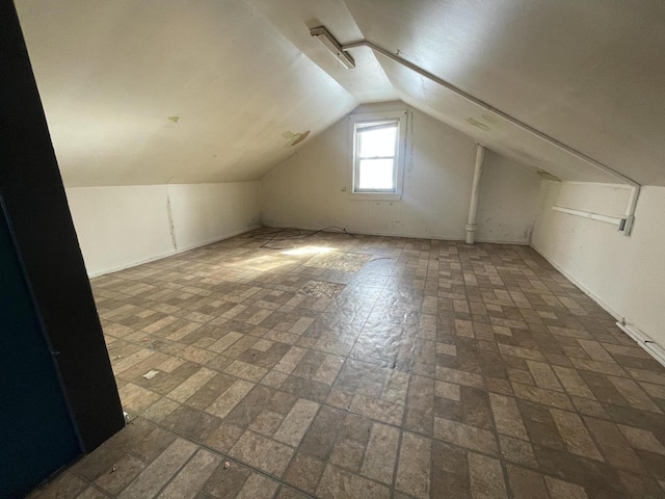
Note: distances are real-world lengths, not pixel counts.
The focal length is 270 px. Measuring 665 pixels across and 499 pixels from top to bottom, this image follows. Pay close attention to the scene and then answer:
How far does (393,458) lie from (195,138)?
3451 mm

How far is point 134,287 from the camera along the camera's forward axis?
9.43ft

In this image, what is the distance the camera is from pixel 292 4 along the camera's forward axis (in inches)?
71.9

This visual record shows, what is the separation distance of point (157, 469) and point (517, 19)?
7.43ft

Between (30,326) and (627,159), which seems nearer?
(30,326)

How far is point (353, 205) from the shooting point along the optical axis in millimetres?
5238

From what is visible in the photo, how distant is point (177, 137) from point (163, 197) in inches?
50.3

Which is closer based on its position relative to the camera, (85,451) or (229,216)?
(85,451)

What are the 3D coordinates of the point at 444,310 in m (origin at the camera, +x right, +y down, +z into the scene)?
(0.99, 0.54, 2.36)

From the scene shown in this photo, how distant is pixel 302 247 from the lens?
446cm

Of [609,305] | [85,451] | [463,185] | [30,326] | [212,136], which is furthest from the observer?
[463,185]

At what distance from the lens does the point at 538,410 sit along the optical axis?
1.36m

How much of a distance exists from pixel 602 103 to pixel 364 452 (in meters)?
1.93

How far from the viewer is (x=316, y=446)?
1179 mm

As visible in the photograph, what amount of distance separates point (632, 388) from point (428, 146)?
3961mm

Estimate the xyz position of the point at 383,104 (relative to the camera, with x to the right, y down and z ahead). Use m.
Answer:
(0.89, -2.51, 4.63)

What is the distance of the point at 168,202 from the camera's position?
12.8 ft

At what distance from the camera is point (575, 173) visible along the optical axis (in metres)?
2.78

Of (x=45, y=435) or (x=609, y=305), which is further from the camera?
(x=609, y=305)

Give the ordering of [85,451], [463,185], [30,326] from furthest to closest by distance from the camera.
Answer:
1. [463,185]
2. [85,451]
3. [30,326]

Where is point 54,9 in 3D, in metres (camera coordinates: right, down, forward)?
(-1.38, -1.19, 1.33)

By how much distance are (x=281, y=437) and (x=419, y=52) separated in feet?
7.98

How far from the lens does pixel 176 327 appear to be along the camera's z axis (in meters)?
2.10
